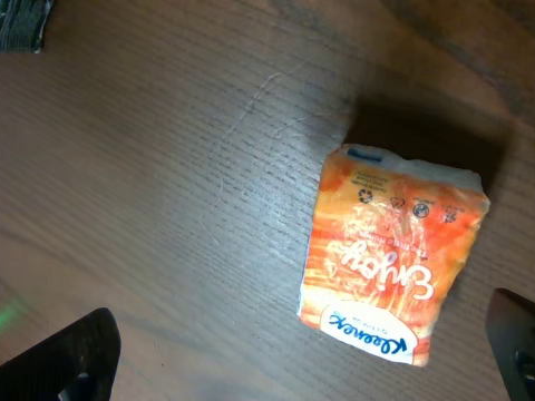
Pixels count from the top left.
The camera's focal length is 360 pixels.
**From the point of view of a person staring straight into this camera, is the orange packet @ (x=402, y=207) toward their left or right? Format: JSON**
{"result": "left"}

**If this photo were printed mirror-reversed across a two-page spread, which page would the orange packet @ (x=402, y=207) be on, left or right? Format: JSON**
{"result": "left"}

